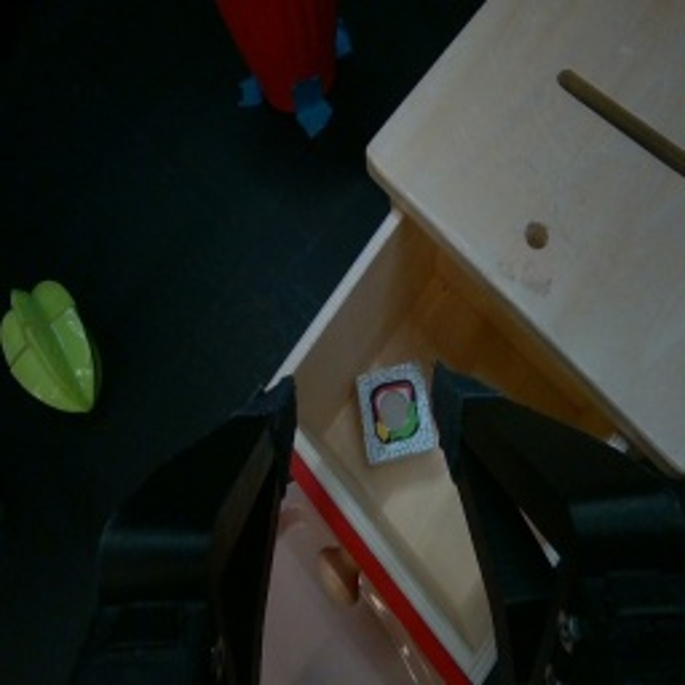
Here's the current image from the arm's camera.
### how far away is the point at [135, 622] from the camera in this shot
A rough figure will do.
About 7 centimeters.

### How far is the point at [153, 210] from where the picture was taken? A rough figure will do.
About 33 centimeters.

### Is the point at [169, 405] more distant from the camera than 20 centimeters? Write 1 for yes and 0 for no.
1

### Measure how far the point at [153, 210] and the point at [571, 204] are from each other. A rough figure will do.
About 29 centimeters.

